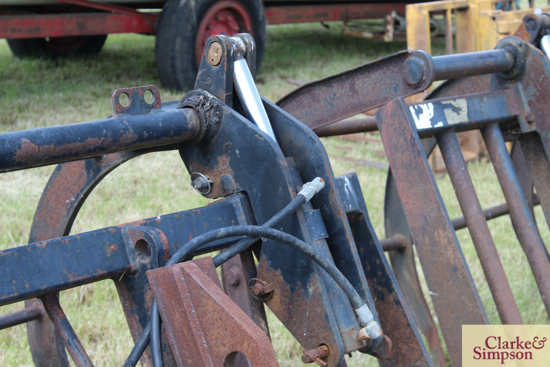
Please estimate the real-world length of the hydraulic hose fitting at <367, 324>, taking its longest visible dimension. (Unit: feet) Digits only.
0.2
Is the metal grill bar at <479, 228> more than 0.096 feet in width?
yes
